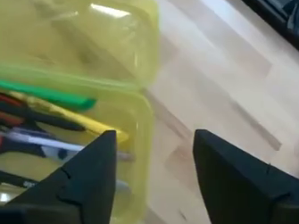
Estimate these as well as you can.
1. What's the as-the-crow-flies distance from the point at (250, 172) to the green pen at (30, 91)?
28.4 centimeters
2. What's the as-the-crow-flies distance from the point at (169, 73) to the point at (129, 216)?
17.9 centimeters
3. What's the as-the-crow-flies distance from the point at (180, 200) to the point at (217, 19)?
25.6 centimeters
